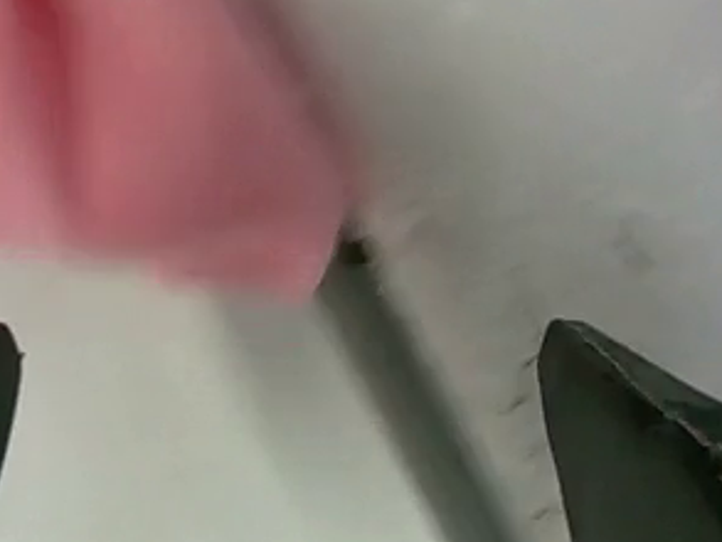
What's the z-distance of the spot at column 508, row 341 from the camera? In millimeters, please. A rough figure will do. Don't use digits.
one hundred ninety-five millimetres
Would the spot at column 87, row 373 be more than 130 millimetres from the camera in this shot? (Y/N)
Y
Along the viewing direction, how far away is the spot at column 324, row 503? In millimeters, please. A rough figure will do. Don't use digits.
two hundred twenty-four millimetres
